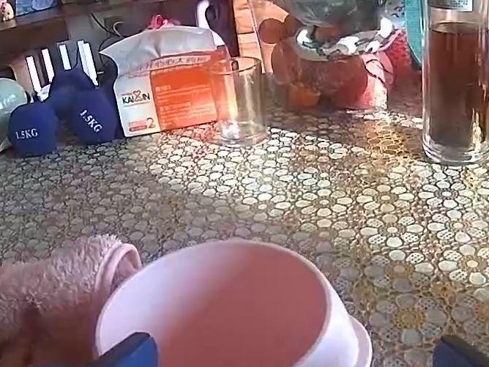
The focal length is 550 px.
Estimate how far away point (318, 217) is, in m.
0.42
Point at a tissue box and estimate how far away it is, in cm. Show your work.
Pixel: (165, 93)
Edges: (115, 103), (210, 85)
Size in the image = √((210 − 115)² + (103 − 85)²) = 97 px
True size ≈ 10.8 cm
Depth = focal length × true size / size in the image = 550 × 10.8 / 97 = 61.2 cm
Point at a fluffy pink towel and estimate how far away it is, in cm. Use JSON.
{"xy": [2, 321], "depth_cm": 22.7}
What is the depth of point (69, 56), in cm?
194.3
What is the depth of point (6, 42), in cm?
184.7
